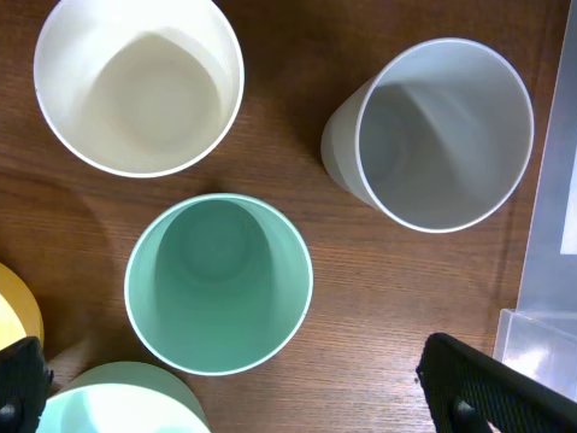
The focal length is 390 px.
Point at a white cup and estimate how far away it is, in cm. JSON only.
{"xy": [428, 134], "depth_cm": 22.1}
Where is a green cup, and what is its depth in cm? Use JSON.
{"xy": [219, 273], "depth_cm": 24.3}
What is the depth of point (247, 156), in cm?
23.7
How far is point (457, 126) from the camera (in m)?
0.198
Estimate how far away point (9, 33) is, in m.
0.218
